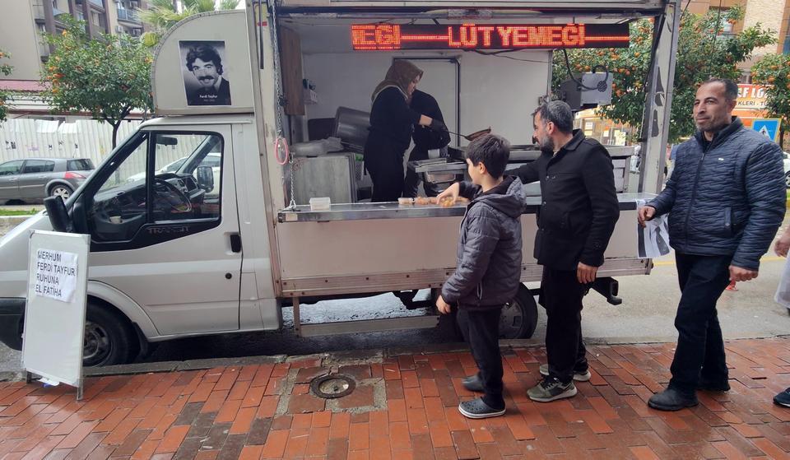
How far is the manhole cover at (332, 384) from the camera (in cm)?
332.4
